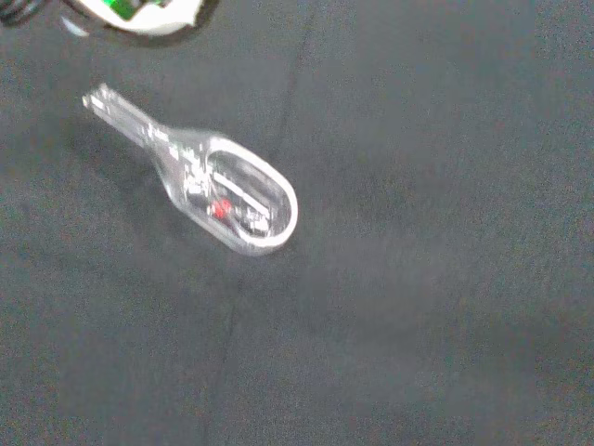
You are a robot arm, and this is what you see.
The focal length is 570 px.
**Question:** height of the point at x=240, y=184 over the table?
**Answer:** It's 15 mm up.

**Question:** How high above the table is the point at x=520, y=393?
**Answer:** Its height is 0 mm.

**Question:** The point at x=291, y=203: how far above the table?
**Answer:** Its height is 17 mm.

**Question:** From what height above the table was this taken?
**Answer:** It's 214 mm up.

